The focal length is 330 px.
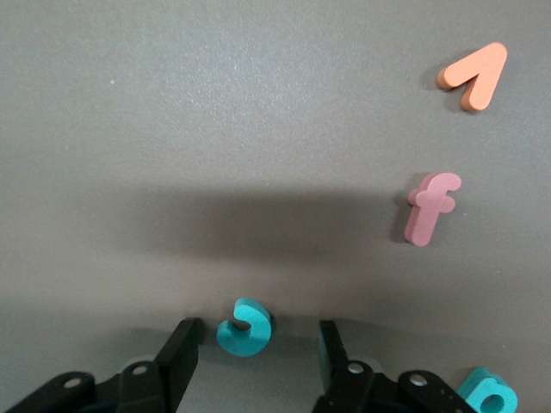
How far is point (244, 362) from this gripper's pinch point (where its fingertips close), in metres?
0.013

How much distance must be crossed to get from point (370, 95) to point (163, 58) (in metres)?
0.086

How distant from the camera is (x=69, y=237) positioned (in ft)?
0.481

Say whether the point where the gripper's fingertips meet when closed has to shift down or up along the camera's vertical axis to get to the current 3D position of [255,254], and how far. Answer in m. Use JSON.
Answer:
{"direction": "up", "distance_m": 0.043}

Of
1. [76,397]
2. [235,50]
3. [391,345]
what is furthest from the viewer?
[391,345]

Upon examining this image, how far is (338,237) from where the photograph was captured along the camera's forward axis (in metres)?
0.149

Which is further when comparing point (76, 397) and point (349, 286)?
point (349, 286)

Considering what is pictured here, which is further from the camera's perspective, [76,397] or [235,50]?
[235,50]

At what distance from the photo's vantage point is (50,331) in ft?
0.506

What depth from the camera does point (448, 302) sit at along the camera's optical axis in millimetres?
155

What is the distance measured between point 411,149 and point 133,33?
123 mm

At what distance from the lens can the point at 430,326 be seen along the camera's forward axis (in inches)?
6.18

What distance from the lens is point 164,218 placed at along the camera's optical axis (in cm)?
14.6

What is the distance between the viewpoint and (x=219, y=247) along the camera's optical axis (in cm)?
14.9

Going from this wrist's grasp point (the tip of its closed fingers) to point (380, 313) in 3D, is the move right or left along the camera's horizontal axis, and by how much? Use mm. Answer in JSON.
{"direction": "right", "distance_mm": 58}

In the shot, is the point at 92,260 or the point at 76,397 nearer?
the point at 76,397

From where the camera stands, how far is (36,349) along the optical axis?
0.510 ft

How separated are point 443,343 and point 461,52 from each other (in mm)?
131

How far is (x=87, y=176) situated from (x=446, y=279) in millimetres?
166

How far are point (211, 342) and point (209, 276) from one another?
3.3 cm

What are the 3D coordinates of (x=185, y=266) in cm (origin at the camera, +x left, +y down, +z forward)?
(4.2, 2.5, 15.0)

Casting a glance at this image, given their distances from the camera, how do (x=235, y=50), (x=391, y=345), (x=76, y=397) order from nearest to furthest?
1. (x=76, y=397)
2. (x=235, y=50)
3. (x=391, y=345)

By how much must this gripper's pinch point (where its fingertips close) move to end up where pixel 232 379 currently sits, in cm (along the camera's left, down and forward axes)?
(1.2, 1.9, -0.4)

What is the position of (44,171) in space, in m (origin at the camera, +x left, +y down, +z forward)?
(0.100, -0.017, 0.142)

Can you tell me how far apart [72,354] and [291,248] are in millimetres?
115

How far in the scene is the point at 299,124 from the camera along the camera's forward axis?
14.0 centimetres

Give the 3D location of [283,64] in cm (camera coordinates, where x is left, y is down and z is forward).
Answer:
(-0.2, -5.9, 13.6)
